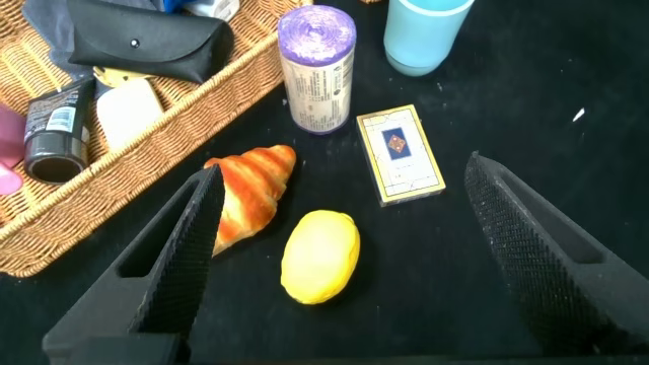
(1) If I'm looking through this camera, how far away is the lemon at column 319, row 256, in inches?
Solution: 10.0in.
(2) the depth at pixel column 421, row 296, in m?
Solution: 0.287m.
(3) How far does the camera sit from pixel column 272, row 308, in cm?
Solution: 29.0cm.
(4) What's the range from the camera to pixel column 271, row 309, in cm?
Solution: 29.0cm.
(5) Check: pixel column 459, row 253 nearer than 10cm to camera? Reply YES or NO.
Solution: NO.
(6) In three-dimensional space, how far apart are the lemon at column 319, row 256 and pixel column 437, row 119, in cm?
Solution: 20.8cm.
